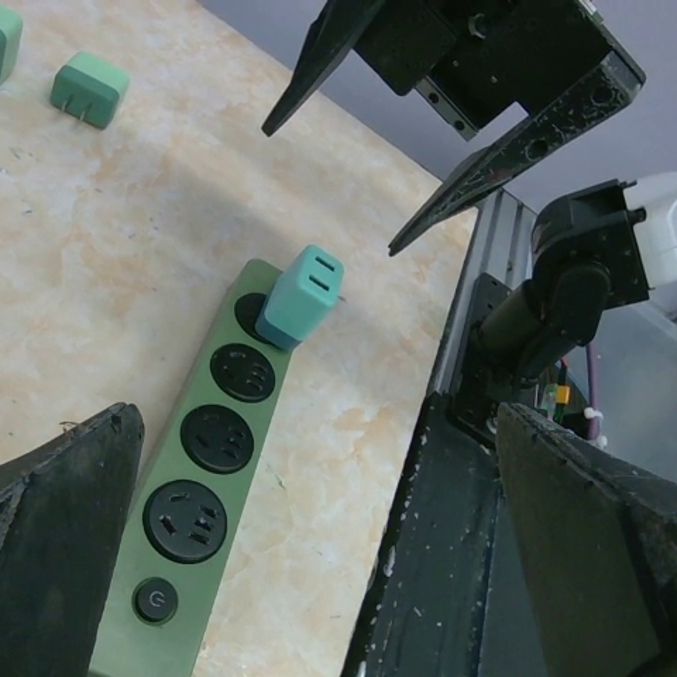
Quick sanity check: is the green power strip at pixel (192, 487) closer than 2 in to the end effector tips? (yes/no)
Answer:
No.
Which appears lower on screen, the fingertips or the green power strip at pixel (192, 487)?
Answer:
The green power strip at pixel (192, 487).
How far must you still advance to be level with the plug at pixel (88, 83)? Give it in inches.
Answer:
12.5 in.
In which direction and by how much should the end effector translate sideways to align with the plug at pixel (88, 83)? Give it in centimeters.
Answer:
Left by 15.6 cm.
